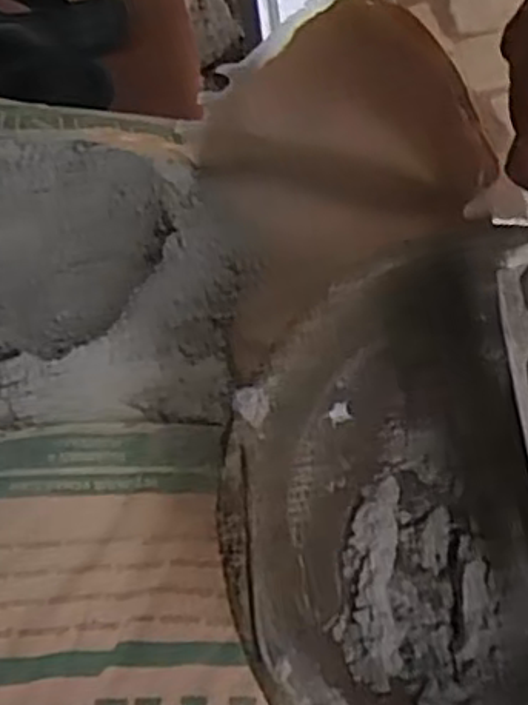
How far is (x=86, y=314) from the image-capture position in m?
0.607

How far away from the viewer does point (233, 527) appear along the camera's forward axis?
16.63 inches

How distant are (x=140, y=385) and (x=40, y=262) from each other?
0.135 meters

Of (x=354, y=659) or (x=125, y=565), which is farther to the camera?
(x=125, y=565)

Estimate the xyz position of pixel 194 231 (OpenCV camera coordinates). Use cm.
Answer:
(-4.5, -7.9, 60.2)

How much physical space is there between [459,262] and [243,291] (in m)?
0.176

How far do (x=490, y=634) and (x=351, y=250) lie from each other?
220mm

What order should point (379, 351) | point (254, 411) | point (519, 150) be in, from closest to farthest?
point (519, 150), point (254, 411), point (379, 351)

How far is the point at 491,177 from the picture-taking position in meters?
0.463

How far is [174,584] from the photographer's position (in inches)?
21.40

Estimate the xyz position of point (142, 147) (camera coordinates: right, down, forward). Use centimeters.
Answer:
(-9.0, -15.0, 66.5)

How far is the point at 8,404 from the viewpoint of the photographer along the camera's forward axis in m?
0.538

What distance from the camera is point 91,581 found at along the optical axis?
1.732 ft

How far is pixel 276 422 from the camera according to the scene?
0.449 metres

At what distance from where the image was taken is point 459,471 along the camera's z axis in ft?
1.573

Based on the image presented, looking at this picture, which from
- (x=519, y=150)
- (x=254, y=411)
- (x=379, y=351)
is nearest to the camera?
(x=519, y=150)

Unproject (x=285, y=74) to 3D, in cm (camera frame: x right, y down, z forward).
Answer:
(1.4, -18.1, 58.6)

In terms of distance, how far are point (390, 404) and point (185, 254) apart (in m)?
0.174

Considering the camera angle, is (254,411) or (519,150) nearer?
(519,150)

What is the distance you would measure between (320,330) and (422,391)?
6.9cm

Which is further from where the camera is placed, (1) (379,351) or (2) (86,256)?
(2) (86,256)

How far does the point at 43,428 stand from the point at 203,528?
0.352ft

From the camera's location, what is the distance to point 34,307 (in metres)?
0.619
